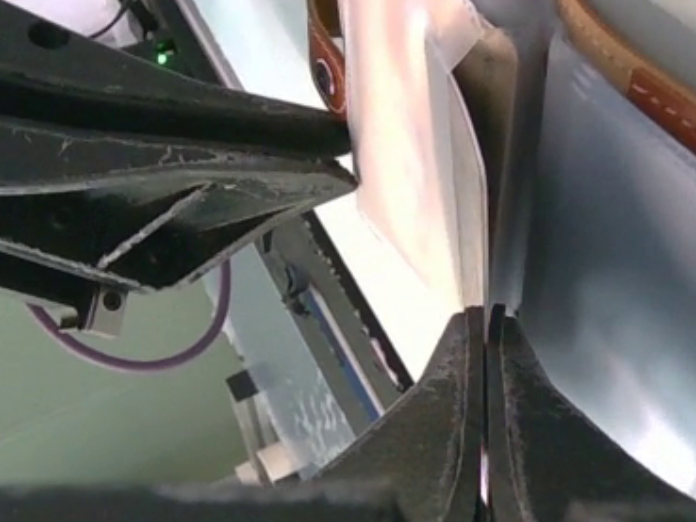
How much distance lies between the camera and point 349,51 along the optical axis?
0.185 m

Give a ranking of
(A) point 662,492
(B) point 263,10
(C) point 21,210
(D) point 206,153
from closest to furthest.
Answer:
1. (A) point 662,492
2. (D) point 206,153
3. (C) point 21,210
4. (B) point 263,10

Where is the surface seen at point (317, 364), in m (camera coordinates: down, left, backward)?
(0.058, 0.015, -0.472)

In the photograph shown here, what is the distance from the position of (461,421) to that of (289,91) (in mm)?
240

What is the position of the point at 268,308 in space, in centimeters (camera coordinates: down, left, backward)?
(3.1, 5.1, -56.8)

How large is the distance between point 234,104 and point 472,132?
0.295ft

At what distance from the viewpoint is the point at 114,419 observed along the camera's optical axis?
6.000ft

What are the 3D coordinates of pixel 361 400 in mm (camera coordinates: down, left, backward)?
(67, -8, -400)

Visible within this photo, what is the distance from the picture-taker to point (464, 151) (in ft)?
0.482

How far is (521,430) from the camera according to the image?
0.291 feet

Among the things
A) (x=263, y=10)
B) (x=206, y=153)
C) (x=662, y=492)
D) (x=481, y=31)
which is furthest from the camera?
(x=263, y=10)

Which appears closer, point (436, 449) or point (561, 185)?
point (436, 449)

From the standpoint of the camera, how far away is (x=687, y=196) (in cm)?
10.9

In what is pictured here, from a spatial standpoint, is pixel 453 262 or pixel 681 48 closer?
pixel 681 48

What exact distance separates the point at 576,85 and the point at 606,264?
30 mm

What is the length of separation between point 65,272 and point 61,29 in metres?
0.071

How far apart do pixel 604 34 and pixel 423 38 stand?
0.041 meters

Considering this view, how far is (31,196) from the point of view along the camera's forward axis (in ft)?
0.765

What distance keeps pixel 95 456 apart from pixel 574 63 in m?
1.922

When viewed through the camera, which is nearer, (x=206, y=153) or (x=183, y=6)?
(x=206, y=153)

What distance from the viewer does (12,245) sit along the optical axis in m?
0.232

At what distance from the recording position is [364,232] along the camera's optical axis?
0.295 m

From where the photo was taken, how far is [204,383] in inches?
73.51
